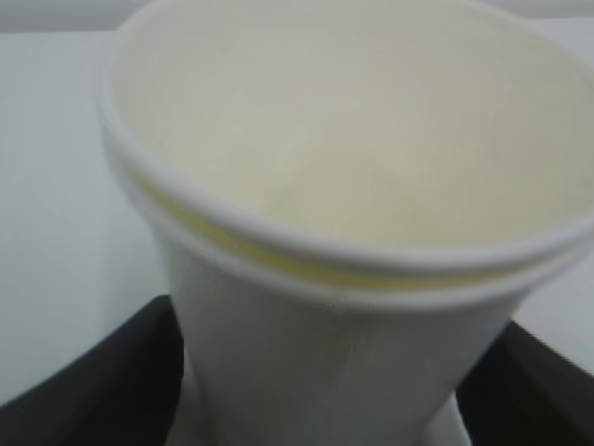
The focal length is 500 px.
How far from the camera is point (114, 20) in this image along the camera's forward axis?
291 millimetres

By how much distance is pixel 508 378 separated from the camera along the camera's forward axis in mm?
90

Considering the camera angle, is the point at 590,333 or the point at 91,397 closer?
the point at 91,397

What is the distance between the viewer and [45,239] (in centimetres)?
15.8

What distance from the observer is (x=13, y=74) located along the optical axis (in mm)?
226

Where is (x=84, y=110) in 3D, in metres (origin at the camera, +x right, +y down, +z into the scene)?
(-0.088, -0.047, 0.210)

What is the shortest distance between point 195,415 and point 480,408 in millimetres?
64

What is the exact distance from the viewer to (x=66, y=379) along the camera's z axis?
8.3cm

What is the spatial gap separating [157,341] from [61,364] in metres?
0.042

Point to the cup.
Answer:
(371, 175)

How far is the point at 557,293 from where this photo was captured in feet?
0.519

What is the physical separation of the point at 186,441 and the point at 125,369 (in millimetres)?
39

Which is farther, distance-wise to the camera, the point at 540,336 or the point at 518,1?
the point at 518,1

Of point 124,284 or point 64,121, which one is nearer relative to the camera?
point 124,284

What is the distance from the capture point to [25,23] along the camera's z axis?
280mm

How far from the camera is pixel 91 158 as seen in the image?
188 mm

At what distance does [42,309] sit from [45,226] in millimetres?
33

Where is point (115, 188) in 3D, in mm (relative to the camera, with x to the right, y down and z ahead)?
(-63, -12, 178)
